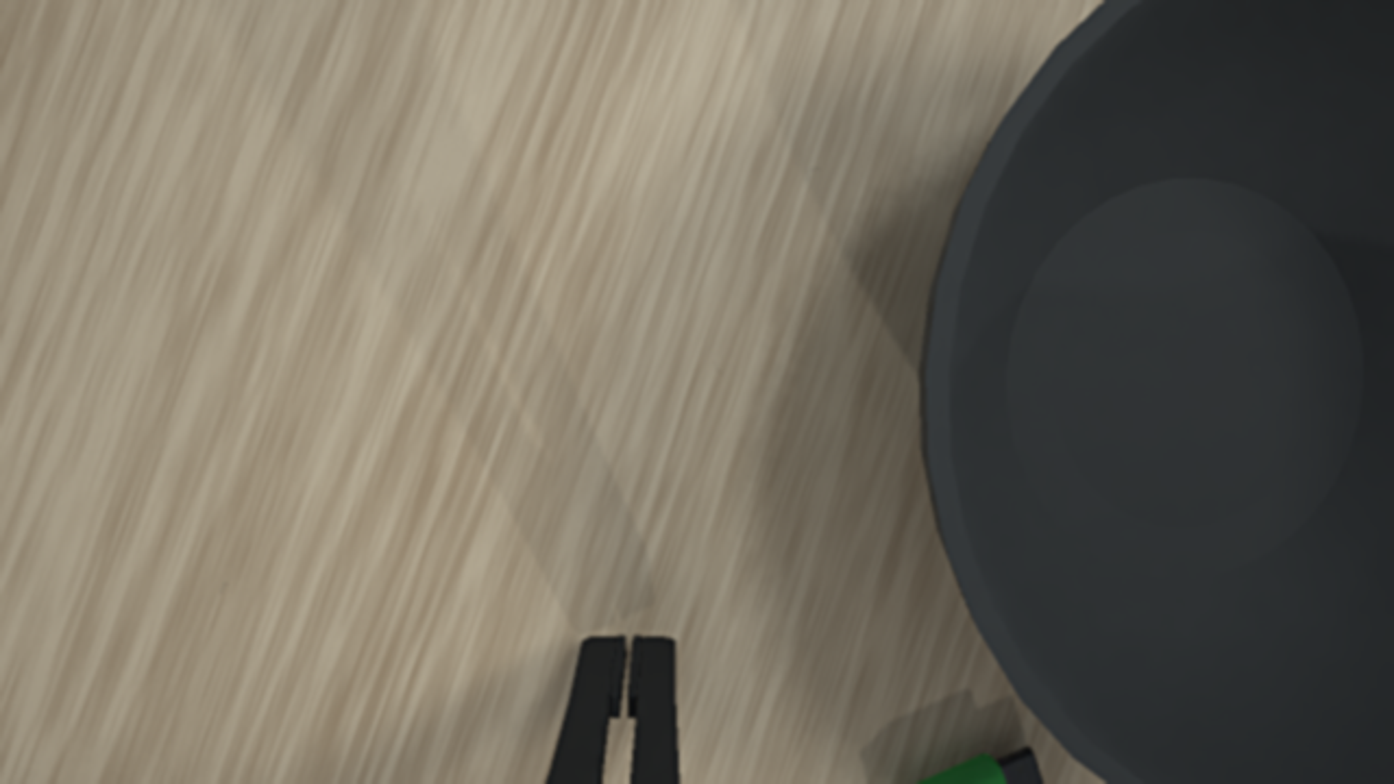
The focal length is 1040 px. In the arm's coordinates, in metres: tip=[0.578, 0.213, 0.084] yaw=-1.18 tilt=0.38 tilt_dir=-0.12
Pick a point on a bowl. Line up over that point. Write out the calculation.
Bowl: pixel (1181, 393)
Going straight down, the gripper lands at: (627, 640)
Error right in the picture ~ 0.094 m
Error up in the picture ~ 0.038 m
Picture right, in the arm's axes = (cos(yaw), sin(yaw)) = (cos(-1.18), sin(-1.18)) = (0.381, -0.925)
Picture up, in the arm's axes = (-sin(yaw), cos(yaw)) = (0.925, 0.381)
Move = error right * picture right + error up * picture up = 0.094 * (0.381, -0.925) + 0.038 * (0.925, 0.381) = (0.071, -0.072) m
Target = tip + move = (0.578, 0.213) + (0.071, -0.072) = (0.649, 0.141) m
Length of the move = sqrt(0.071**2 + (-0.072)**2) = 0.101 m
Lined up already (within 0.02 m)? 0.101 >= 0.02, so no
